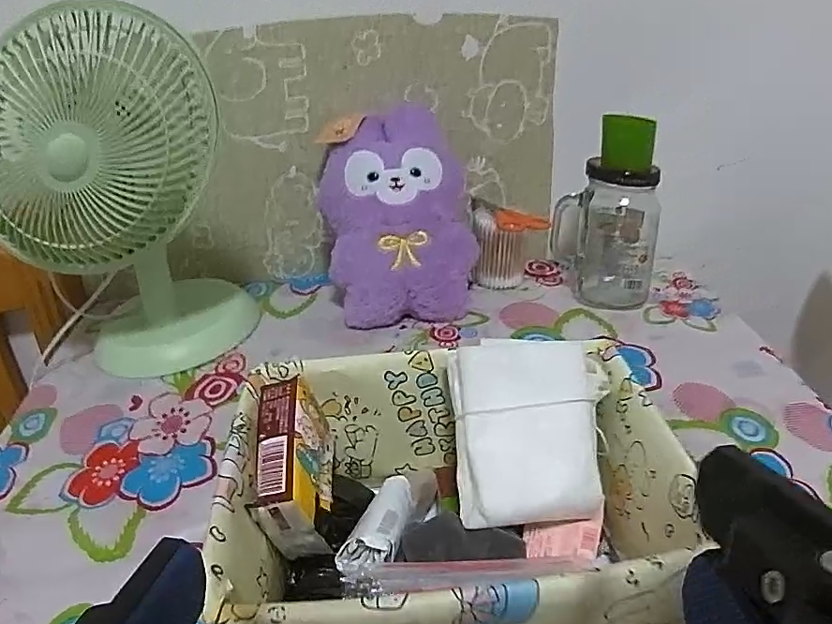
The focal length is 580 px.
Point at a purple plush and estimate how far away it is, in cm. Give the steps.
Position in the image: (395, 183)
Endpoints: (332, 227), (467, 206)
Size in the image = √((467 - 332)² + (227 - 206)²) = 137 px
Physical size ≈ 12.8 cm
Distance from the camera = focal length × physical size / size in the image = 580 × 12.8 / 137 = 54.2 cm
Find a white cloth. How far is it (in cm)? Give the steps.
Position in the image: (520, 398)
Endpoints: (524, 341), (539, 521)
Size in the image = √((539 - 524)² + (521 - 341)²) = 181 px
Physical size ≈ 8.5 cm
Distance from the camera = focal length × physical size / size in the image = 580 × 8.5 / 181 = 27.2 cm
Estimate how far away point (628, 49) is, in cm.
54.2
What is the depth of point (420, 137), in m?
0.528
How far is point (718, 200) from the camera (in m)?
0.655
